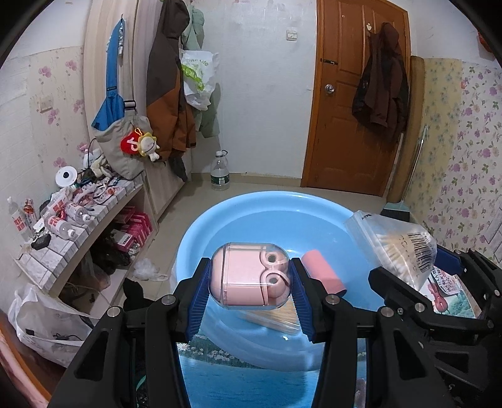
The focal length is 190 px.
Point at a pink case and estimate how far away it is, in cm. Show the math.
Position in the image: (248, 274)
Edges: (210, 274), (290, 276)
Size in pixels = √((290 − 210)² + (276 − 274)²) = 80 px
Real size ≈ 4.3 cm
Depth = focal length × real size / size in pixels = 190 × 4.3 / 80 = 10.2 cm
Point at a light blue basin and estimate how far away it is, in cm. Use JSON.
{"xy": [298, 222], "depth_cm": 30.3}
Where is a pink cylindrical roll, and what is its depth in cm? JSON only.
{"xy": [314, 262], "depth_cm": 27.0}
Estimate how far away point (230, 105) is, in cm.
133.6
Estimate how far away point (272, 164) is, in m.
1.607
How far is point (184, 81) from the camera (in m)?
0.765
